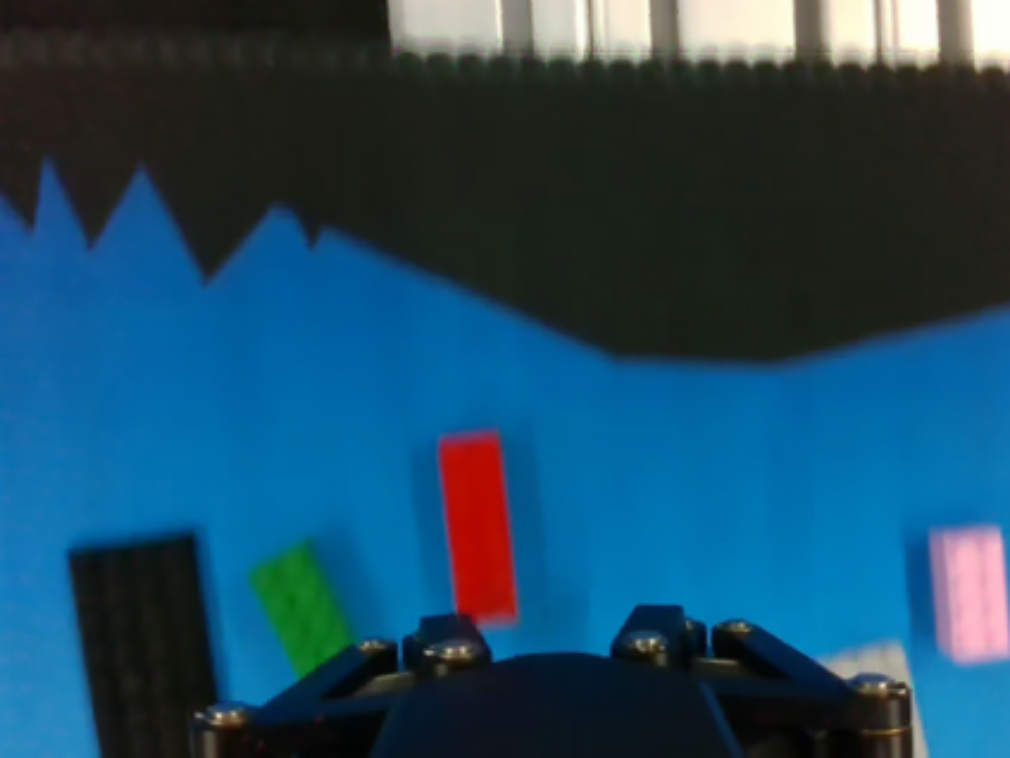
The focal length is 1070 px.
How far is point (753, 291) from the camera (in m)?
0.30
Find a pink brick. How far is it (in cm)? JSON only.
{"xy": [973, 628], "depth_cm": 29.5}
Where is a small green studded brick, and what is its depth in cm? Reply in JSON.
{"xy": [296, 594], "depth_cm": 28.0}
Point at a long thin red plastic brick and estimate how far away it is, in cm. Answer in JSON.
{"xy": [470, 456], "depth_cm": 28.5}
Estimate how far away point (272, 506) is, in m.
0.29
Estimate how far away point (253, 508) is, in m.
0.29
